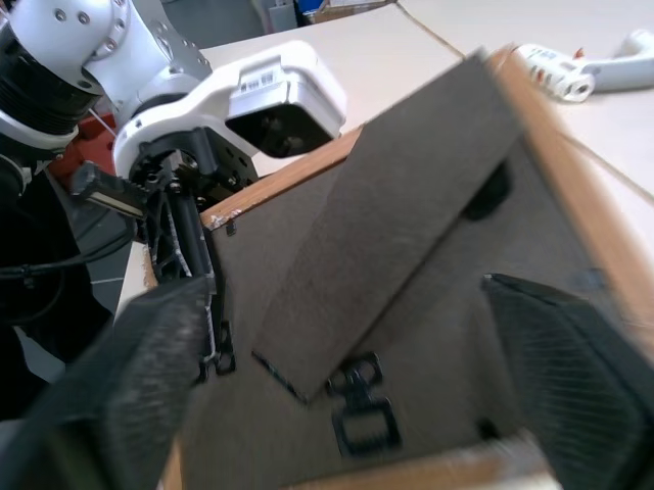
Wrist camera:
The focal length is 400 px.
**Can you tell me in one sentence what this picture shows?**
A white robot arm with a black gripper reaches over a dark board with a wooden frame, seen between the blurry fingers of another gripper.

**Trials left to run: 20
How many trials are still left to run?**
20 trials

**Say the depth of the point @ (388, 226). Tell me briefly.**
4.6 inches.

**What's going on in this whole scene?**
A wood-framed dark board with a long flat strip and some black parts on it rests on a pale surface. A white and black robot arm reaches in from the left, while two dark, blurry gripper fingers frame the view from below. Another white device lies in the background at the upper right.

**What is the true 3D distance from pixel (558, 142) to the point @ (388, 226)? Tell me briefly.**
That's roughly 2.0 inches.

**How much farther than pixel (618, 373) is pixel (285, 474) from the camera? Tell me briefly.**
Something like 2.2 inches.

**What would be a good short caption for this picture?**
Robot arm over a wood-framed board

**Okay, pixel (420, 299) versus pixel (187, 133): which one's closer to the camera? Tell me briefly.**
Pixel (420, 299) is closest.

